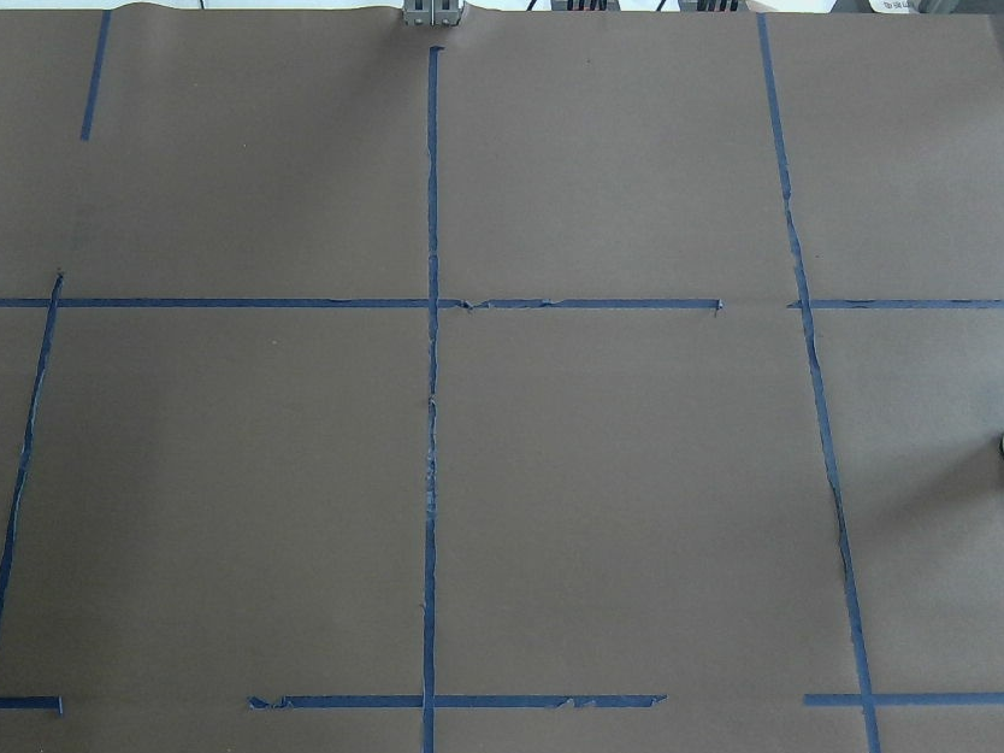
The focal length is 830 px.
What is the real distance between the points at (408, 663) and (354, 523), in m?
0.141
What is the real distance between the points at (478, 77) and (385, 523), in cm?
55.1
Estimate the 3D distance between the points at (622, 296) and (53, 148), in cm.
67.3
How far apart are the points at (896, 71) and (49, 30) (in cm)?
103.5
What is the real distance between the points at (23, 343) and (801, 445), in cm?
80.9
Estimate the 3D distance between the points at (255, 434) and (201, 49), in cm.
50.1
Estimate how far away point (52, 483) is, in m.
0.823
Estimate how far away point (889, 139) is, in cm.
97.8
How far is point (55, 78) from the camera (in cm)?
99.4
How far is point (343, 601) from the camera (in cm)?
78.7
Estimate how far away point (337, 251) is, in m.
0.920
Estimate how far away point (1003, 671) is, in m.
0.768
